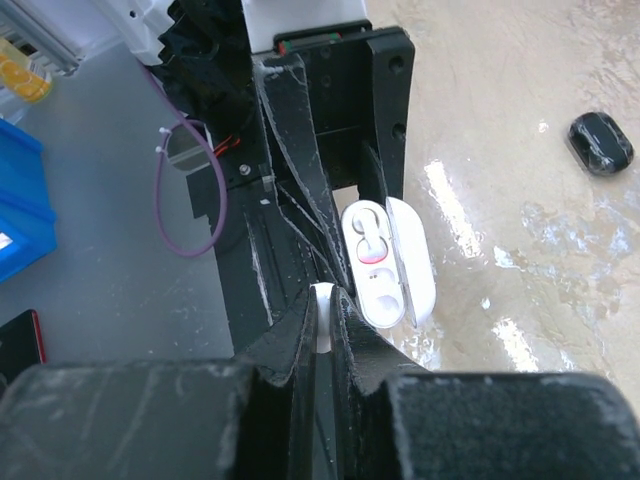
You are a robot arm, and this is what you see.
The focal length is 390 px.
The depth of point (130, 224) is fifty-one centimetres.
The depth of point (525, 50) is forty-four centimetres.
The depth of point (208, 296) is forty-five centimetres.
